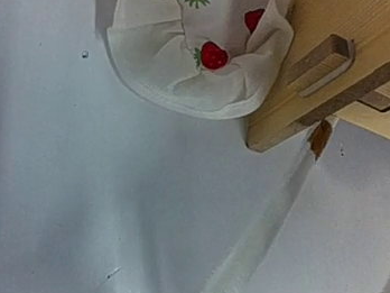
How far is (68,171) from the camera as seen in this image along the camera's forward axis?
0.179 meters

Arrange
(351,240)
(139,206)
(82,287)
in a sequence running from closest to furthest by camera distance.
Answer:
(82,287) < (139,206) < (351,240)

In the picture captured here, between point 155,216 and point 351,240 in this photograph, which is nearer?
point 155,216

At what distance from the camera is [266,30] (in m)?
0.193

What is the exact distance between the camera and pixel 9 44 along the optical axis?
7.32 inches

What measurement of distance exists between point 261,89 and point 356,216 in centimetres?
11.3

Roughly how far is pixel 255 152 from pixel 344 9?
0.320ft

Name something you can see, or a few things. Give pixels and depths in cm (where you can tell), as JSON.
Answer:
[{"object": "strawberry pillow", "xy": [199, 8], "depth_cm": 19.1}, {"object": "plain white tie", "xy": [230, 270]}]

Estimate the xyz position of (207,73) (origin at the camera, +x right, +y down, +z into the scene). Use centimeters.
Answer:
(0.7, -3.7, 19.2)

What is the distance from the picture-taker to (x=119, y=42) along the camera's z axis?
0.192 metres

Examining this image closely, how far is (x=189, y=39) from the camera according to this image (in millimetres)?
194

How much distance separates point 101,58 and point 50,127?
49 mm

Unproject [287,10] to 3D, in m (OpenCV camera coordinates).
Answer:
(0.051, -0.074, 0.196)

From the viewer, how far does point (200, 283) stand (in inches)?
7.36

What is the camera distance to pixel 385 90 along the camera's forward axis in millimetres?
153

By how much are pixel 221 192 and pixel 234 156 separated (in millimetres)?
23

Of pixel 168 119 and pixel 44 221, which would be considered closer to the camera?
pixel 44 221

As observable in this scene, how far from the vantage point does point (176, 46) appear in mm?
191
